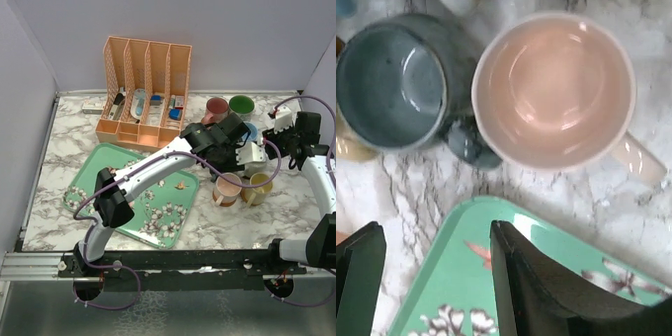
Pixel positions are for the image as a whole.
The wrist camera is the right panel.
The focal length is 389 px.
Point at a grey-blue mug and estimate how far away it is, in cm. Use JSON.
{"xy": [390, 82], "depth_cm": 31.6}
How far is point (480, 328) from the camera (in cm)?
38.8
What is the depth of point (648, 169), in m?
0.226
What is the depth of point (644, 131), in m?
0.291
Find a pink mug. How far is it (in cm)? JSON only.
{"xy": [554, 92], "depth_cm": 28.9}
